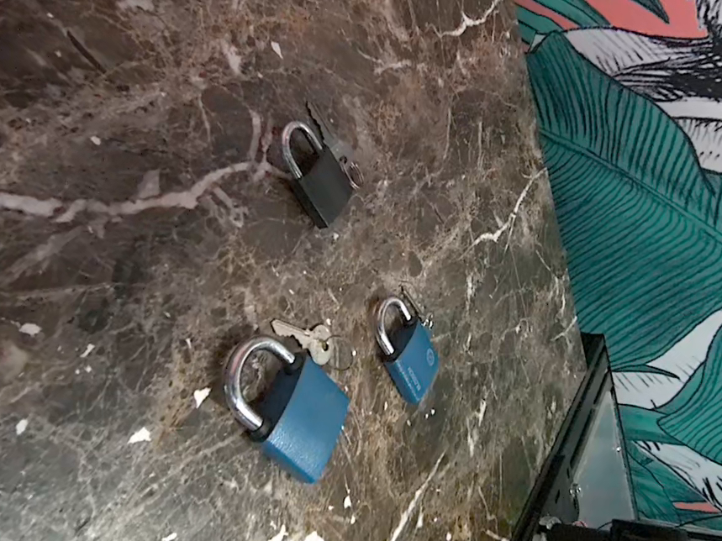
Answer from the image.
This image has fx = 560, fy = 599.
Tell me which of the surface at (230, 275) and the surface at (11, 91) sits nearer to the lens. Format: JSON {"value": "surface at (11, 91)"}
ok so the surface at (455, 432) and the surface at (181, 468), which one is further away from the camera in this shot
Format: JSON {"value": "surface at (455, 432)"}
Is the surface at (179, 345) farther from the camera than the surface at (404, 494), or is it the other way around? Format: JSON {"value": "surface at (404, 494)"}
